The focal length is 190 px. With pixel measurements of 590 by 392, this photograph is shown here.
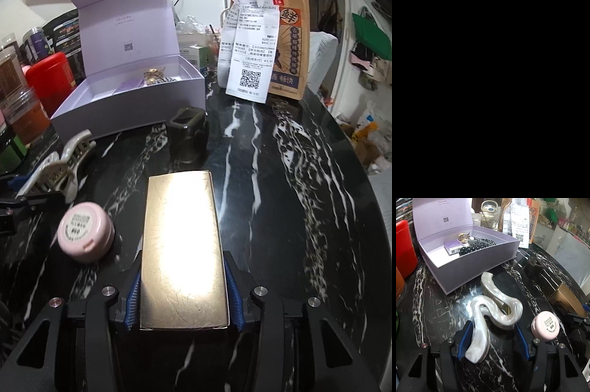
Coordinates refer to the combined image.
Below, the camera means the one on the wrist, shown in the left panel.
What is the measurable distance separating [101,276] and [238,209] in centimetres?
12.5

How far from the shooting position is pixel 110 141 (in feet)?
0.742

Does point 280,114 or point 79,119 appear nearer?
point 79,119

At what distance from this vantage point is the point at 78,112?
0.639ft

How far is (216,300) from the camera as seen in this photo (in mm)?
79

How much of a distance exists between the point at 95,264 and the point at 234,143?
0.627ft

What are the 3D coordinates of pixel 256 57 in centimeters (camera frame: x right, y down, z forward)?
(10.5, -23.4, 23.6)

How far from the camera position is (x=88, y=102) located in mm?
316

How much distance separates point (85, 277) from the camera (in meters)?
0.121

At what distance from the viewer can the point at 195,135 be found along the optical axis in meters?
0.169

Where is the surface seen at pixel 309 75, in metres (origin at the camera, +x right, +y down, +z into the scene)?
(0.357, -0.378, 0.405)

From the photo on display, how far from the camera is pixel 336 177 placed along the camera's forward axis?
0.177 m

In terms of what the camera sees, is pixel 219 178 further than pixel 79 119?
No

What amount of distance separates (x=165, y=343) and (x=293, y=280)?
102 millimetres

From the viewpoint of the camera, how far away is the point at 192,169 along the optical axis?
185mm

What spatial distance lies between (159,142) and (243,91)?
176mm

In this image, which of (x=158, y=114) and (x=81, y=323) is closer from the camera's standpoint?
(x=81, y=323)
